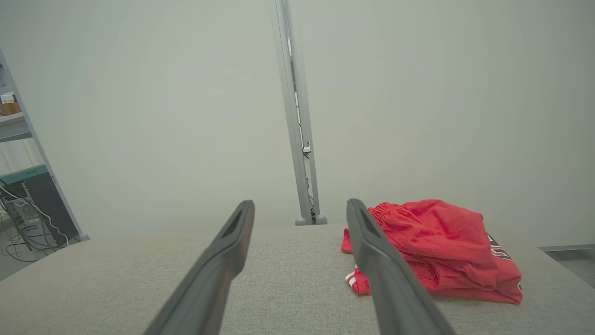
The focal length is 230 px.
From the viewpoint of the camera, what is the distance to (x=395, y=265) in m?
0.07

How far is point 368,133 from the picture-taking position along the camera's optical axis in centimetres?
68.6

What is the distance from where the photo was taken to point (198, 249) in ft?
1.49

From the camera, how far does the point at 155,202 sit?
82.2cm

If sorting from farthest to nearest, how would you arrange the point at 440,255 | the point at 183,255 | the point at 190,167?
1. the point at 190,167
2. the point at 183,255
3. the point at 440,255

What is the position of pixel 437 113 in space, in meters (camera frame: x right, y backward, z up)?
(0.400, -0.642, 0.146)

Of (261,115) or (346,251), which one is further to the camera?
(261,115)

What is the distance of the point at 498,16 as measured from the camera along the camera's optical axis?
55.2cm

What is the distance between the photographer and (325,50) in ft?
2.07

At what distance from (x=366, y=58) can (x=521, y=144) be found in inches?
20.14

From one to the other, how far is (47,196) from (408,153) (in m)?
1.66

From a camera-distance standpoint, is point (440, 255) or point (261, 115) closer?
point (440, 255)

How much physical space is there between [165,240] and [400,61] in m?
0.75

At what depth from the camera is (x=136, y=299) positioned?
33.1 centimetres

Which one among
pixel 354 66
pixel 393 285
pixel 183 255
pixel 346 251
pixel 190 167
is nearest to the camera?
pixel 393 285

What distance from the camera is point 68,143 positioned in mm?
765

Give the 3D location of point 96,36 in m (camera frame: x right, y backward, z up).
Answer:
(-0.595, -0.651, 0.383)

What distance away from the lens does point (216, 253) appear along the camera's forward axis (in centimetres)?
8.3

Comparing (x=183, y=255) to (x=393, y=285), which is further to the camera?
(x=183, y=255)

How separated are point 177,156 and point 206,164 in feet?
0.33

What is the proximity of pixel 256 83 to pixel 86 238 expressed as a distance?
3.044 ft

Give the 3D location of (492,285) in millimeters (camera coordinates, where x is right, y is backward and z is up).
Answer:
(215, -240, -133)

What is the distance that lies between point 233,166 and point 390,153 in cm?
49.8
